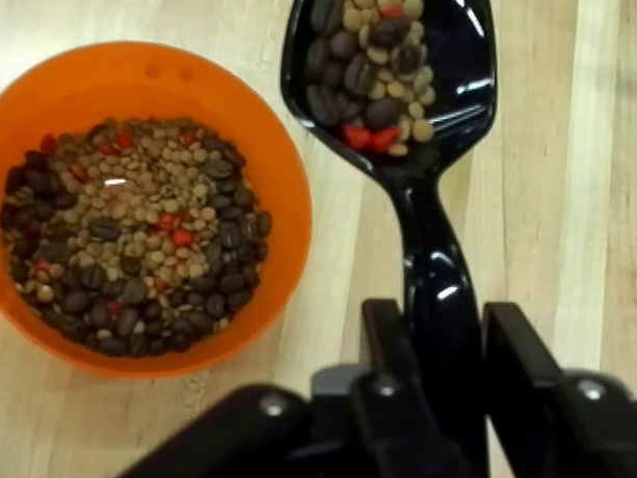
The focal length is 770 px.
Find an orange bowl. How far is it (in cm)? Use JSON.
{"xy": [120, 80], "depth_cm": 28.6}
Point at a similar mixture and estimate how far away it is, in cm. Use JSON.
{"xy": [371, 94], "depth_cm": 17.1}
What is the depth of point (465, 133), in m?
0.17
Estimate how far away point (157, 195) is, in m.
0.30
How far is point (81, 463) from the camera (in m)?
0.28
